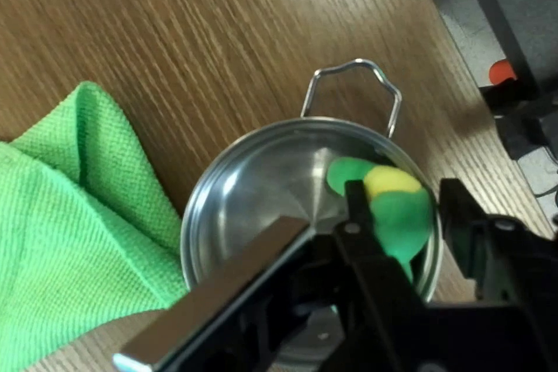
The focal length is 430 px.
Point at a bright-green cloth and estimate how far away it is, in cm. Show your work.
Location: (50, 232)
Edges: (8, 143), (86, 332)
Apparent size = sqrt((86 - 8)^2 + (332 - 143)^2) = 204 px
True size ≈ 8.7 cm
Depth = focal length * true size / apparent size = 430 * 8.7 / 204 = 18.3 cm
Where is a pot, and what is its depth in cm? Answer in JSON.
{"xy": [253, 167], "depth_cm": 17.9}
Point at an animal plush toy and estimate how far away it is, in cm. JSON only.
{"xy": [400, 223], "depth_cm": 13.8}
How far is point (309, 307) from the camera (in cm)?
10.1
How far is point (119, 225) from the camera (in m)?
0.176
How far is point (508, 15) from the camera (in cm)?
18.4
